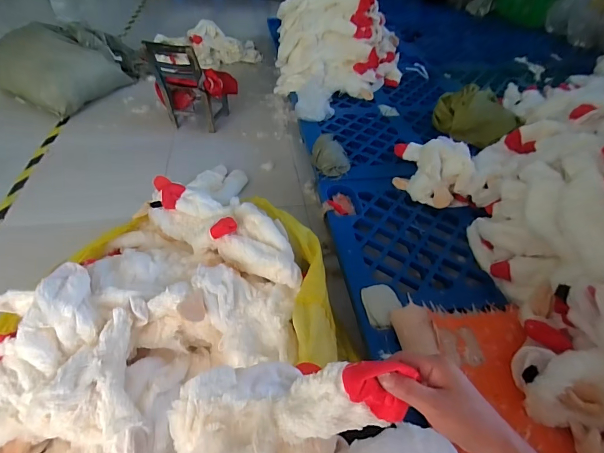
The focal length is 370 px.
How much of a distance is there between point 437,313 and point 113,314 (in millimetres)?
803

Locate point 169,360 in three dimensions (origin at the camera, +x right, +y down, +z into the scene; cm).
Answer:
(-34.0, 34.2, 94.2)

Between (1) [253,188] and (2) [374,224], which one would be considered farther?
(1) [253,188]

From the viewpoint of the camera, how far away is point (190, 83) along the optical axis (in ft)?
6.455

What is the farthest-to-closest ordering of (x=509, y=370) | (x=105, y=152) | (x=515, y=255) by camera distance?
1. (x=105, y=152)
2. (x=515, y=255)
3. (x=509, y=370)

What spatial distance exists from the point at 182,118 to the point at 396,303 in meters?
1.599

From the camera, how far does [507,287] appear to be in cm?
105.2

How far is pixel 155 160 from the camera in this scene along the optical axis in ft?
5.956

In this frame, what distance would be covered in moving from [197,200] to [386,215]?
660mm

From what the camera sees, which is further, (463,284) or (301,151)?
(301,151)

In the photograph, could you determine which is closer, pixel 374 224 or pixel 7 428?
pixel 7 428

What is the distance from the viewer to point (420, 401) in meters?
0.357

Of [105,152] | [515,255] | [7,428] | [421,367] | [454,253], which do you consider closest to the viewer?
[421,367]

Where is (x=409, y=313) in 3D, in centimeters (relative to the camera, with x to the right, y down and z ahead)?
(27.5, 22.1, 93.9)

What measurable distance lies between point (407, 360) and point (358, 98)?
194.9 cm

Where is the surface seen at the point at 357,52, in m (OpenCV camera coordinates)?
(0.320, -1.001, 2.112)

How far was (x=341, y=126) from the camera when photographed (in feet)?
5.998

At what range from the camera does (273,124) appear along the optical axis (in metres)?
2.130

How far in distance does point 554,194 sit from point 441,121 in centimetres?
93.8

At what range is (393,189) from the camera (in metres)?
1.454

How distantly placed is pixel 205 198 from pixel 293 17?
1524 millimetres

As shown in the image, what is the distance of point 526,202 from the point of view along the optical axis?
108.0 cm

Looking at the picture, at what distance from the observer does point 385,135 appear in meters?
1.822
